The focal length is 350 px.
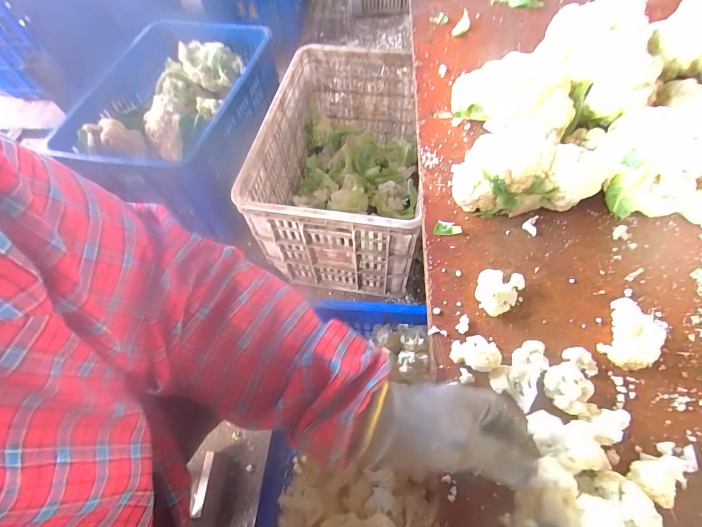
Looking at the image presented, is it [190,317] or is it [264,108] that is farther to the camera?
[264,108]

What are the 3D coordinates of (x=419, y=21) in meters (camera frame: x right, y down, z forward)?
(0.156, -0.554, 0.797)

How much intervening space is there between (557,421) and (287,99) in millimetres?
761

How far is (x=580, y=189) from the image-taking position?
1.475 ft

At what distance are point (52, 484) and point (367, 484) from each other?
1.126 ft

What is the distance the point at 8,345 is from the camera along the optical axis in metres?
0.157

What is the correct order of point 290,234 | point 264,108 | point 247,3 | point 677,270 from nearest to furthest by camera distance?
point 677,270, point 290,234, point 264,108, point 247,3

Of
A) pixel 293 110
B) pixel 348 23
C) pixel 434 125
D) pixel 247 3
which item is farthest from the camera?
pixel 348 23

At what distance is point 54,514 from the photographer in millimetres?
185

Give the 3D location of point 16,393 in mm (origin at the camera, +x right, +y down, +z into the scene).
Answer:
(-170, 66, 177)

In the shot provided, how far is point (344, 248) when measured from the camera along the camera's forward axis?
2.293 feet

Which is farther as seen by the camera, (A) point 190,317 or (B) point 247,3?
(B) point 247,3

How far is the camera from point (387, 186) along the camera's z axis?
35.32 inches

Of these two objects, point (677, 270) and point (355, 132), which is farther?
point (355, 132)

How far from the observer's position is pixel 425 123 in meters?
0.606

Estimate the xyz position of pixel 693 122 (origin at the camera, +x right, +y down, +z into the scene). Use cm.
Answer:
(45.1, -18.6, 46.0)

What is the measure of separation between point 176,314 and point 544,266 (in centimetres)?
42.5

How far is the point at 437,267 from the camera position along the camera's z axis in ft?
1.491

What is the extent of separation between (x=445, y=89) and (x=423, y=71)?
0.257 ft

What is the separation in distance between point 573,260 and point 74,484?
0.523 metres

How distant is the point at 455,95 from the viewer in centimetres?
61.3

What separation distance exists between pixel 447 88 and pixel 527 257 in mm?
367

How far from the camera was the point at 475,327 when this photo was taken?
412 millimetres
